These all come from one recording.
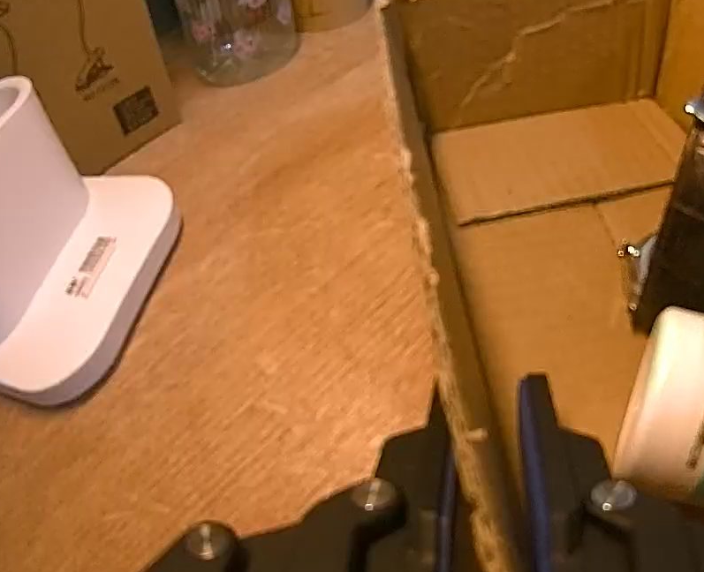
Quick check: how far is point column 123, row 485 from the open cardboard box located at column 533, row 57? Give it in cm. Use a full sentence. The 3D distance between point column 123, row 485 and the open cardboard box located at column 533, row 57 comes to 20.7 cm.
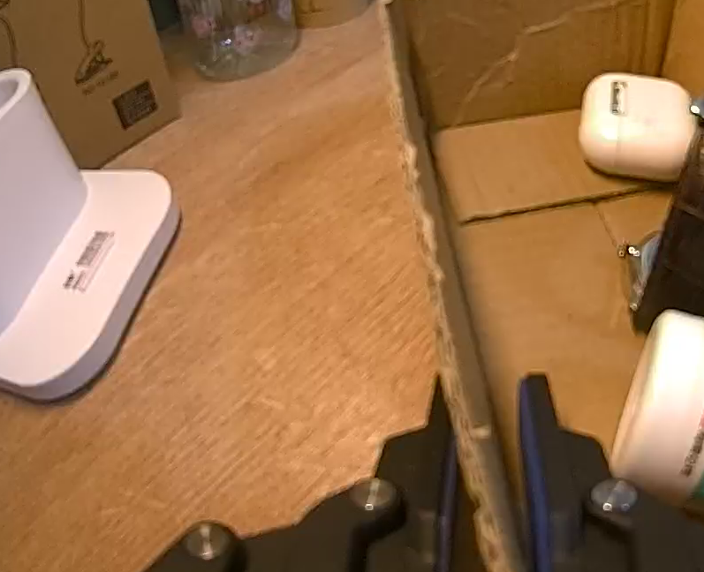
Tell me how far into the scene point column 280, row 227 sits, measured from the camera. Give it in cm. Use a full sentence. The distance between the camera and point column 280, row 227 comes out to 19.7 cm.
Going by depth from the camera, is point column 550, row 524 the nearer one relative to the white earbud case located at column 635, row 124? yes
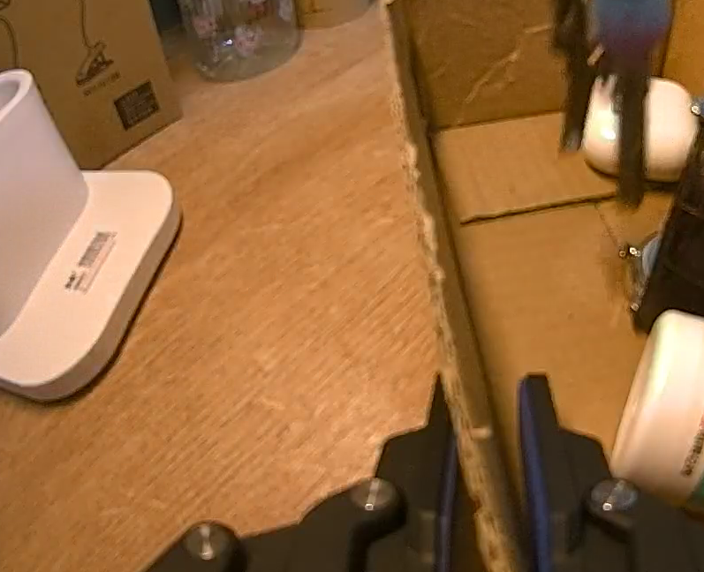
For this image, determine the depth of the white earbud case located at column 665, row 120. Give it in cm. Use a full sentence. The distance between the lens and the white earbud case located at column 665, row 120 is 15.9 cm.
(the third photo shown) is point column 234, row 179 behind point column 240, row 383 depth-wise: yes
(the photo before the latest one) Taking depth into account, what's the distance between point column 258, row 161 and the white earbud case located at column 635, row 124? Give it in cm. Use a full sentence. A straight line from point column 258, row 161 to the white earbud case located at column 635, row 124 would be 15.1 cm long.
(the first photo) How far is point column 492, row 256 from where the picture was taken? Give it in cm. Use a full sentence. In camera coordinates, point column 492, row 256 has a depth of 16.9 cm.
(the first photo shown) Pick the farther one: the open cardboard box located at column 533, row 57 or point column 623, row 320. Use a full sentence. Checking the open cardboard box located at column 533, row 57 against point column 623, row 320, the farther from the camera turns out to be the open cardboard box located at column 533, row 57.
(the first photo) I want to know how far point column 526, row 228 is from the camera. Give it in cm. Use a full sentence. The image puts point column 526, row 228 at a depth of 17.3 cm.
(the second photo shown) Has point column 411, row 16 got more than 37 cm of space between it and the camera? no
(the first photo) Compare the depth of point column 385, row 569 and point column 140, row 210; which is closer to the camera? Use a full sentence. Of the two, point column 385, row 569 and point column 140, row 210, the one nearest the camera is point column 385, row 569.
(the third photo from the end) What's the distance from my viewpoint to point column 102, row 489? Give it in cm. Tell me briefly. The camera depth at point column 102, row 489 is 14.4 cm.
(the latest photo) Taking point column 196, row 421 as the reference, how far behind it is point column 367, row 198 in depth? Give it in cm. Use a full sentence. The front-to-back separation from point column 196, row 421 back to point column 367, row 198 is 4.6 cm.
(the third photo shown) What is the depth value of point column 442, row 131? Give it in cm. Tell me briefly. The camera depth at point column 442, row 131 is 21.1 cm.
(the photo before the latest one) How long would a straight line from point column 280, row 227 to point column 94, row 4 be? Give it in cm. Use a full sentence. Point column 280, row 227 and point column 94, row 4 are 13.8 cm apart.
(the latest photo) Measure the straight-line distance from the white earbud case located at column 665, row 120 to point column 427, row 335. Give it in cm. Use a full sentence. In the real scene, the white earbud case located at column 665, row 120 and point column 427, row 335 are separated by 11.2 cm, point to point.
